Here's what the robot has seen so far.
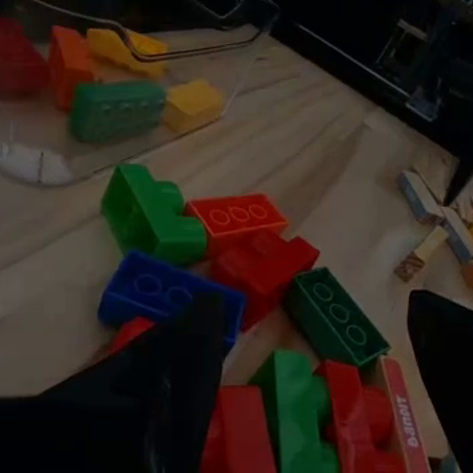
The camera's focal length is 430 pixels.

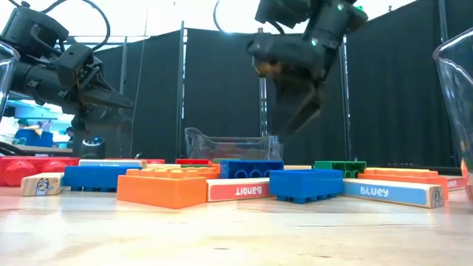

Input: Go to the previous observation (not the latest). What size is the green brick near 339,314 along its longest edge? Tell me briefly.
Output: around 6.6 cm
